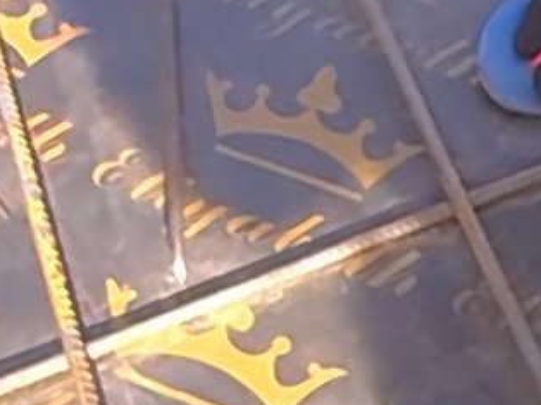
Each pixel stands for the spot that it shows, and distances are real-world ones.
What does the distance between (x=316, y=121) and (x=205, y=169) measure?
0.294 ft

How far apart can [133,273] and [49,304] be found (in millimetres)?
61

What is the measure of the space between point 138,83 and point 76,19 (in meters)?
0.075

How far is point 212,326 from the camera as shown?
0.738 meters

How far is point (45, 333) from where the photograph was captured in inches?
29.23

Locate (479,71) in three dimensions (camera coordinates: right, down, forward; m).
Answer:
(0.158, -0.099, 0.811)

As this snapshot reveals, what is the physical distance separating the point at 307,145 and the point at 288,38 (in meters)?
0.091

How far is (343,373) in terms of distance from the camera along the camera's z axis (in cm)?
72.9

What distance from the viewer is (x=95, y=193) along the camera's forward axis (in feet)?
2.575

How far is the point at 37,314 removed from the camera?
746mm

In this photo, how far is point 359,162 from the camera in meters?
0.787

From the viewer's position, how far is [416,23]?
32.72 inches

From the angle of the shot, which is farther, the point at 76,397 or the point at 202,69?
the point at 202,69

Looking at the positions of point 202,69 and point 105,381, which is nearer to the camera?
point 105,381

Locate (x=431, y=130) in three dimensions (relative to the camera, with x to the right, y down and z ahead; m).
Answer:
(0.118, -0.053, 0.792)

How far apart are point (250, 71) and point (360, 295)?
193mm

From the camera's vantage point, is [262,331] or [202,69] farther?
[202,69]

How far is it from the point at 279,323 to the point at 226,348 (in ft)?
0.131

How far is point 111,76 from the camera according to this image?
817mm

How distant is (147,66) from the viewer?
2.688 feet

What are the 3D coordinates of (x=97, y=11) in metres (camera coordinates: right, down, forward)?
(-0.134, -0.148, 0.838)
